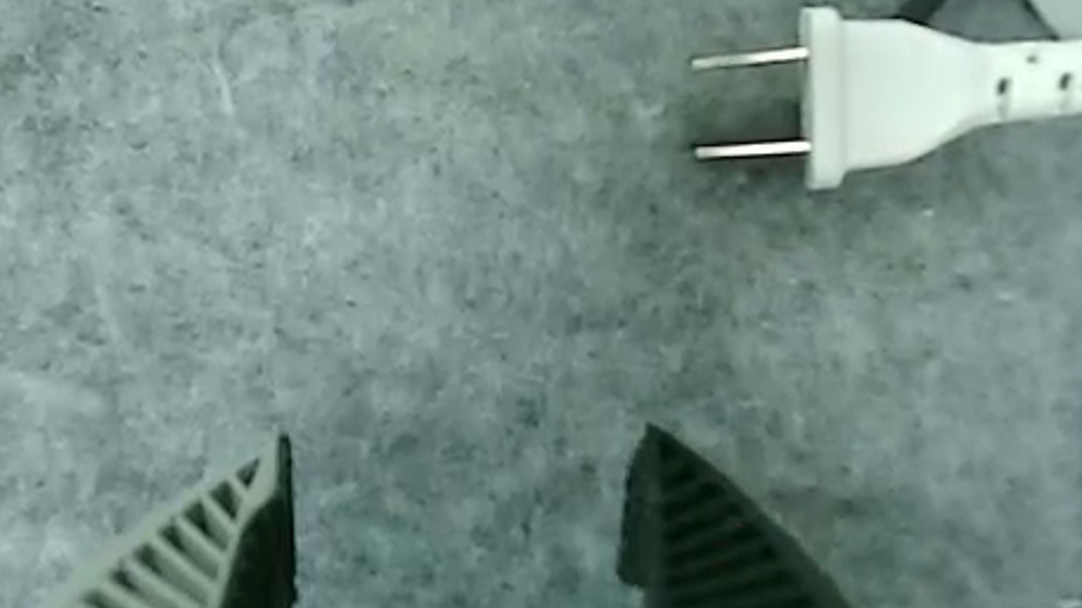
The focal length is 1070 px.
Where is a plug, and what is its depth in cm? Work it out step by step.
Pixel: (893, 91)
Endpoints: (899, 165), (916, 24)
Span in the image = sqrt((916 - 899)^2 + (165 - 24)^2) = 142 px
Actual span: about 1.8 cm
Distance from the camera = focal length * actual span / span in the image = 1070 * 1.8 / 142 = 13.6 cm
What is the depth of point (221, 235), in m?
0.150
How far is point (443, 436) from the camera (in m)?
0.147
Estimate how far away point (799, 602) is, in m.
0.091
